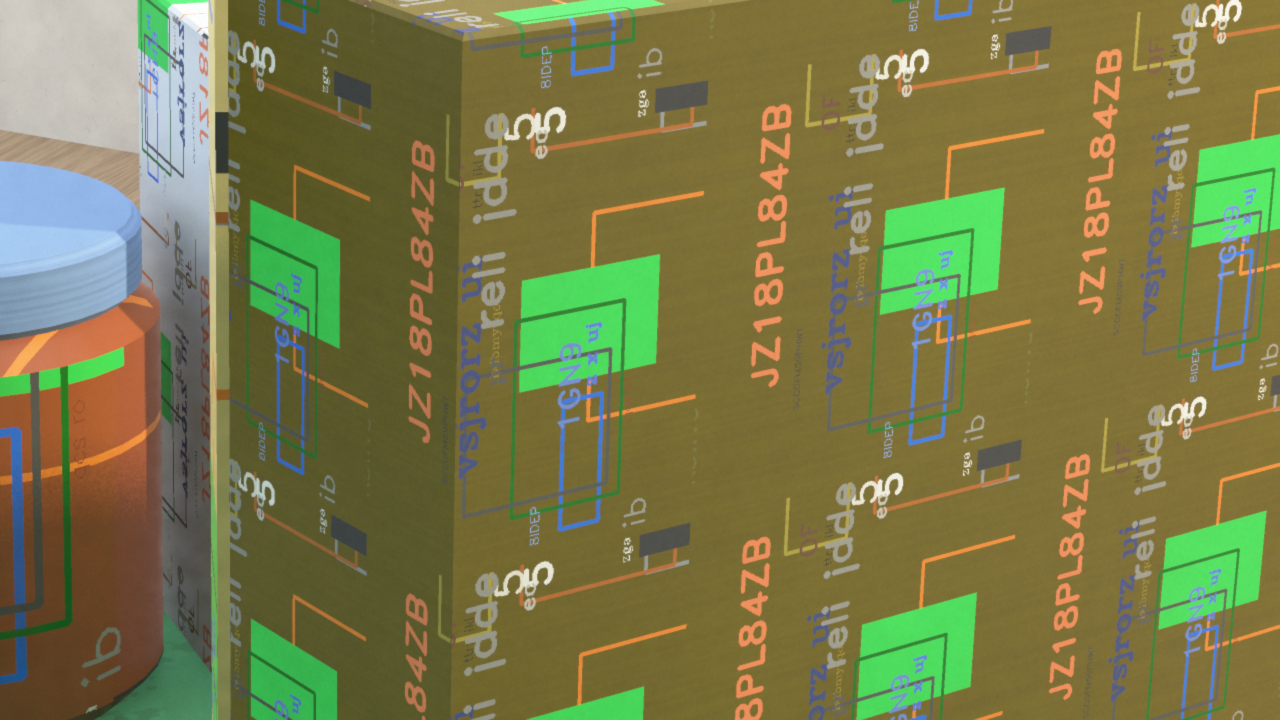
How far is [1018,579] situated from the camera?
1.684ft

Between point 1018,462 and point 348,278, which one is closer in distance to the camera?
point 348,278

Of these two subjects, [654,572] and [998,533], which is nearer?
[654,572]

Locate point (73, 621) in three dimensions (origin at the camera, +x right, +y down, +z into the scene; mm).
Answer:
(-108, 50, 679)

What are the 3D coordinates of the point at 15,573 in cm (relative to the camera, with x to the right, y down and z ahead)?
(-11.7, 4.0, 66.9)

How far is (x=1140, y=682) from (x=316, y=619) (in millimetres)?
134

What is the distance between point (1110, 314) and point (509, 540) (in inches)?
4.18

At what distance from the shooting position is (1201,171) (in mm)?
514

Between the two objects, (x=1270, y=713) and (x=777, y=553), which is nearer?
(x=777, y=553)

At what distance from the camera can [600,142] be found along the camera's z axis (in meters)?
0.443

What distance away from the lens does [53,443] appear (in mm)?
665

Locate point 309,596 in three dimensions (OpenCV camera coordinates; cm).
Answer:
(-4.4, 3.2, 47.7)

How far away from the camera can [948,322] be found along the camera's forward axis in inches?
19.29

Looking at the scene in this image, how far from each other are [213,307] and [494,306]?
0.163m

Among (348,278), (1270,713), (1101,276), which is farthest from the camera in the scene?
(1270,713)

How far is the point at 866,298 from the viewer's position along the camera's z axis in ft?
1.572

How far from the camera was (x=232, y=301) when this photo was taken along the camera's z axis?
1.575 feet

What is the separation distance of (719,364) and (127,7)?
388.8 centimetres

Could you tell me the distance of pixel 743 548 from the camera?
47.8 cm

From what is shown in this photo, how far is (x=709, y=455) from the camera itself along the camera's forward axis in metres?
0.469

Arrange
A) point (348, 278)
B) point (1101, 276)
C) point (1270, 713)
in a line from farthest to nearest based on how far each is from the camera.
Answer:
point (1270, 713)
point (1101, 276)
point (348, 278)

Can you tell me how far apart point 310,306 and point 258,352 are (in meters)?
0.016

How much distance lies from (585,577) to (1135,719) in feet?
0.378
